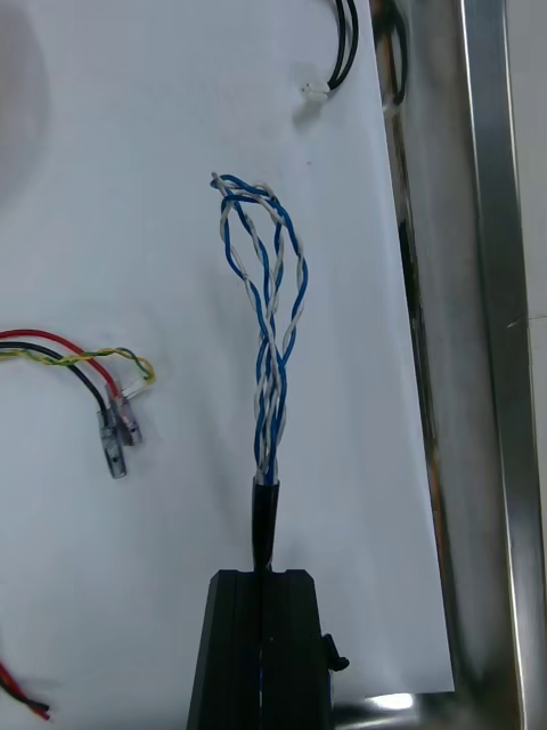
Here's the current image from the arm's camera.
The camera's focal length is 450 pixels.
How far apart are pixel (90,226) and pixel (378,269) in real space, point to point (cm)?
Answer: Approx. 9.2cm.
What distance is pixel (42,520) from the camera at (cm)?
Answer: Approx. 15.8cm.
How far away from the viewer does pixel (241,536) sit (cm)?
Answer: Approx. 16.2cm.
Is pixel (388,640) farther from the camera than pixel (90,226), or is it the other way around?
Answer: Pixel (388,640).
